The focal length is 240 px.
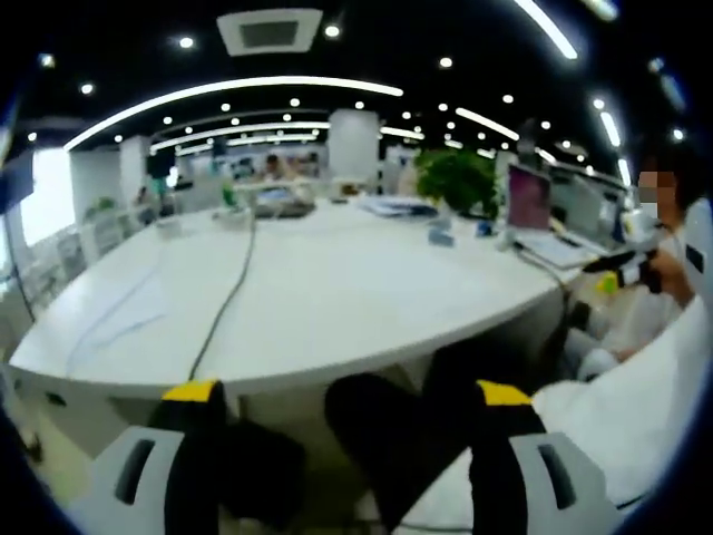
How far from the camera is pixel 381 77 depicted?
323.3 cm

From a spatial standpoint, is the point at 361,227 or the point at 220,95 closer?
the point at 361,227

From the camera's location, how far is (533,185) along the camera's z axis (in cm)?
66.7

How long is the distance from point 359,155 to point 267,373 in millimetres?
5624

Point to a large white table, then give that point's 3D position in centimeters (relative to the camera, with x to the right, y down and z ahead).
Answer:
(334, 301), at (-3.1, 3.7, 33.3)

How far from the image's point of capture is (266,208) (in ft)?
2.82

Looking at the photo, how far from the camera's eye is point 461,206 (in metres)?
0.69

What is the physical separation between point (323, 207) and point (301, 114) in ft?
16.85

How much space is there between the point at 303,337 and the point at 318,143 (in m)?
5.94

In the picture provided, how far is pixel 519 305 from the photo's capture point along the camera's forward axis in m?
0.33

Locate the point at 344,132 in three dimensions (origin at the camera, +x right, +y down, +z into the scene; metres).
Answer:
(-0.284, -3.293, 4.779)

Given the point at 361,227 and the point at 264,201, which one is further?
the point at 264,201

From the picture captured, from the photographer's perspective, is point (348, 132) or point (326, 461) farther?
point (348, 132)

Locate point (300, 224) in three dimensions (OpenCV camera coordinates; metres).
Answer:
(-0.182, -0.161, 0.735)

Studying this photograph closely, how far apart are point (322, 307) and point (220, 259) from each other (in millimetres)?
303

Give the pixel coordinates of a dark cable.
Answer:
[222, 311]

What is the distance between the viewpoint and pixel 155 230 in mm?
751

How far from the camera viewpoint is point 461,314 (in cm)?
30.8

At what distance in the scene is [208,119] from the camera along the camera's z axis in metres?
3.57
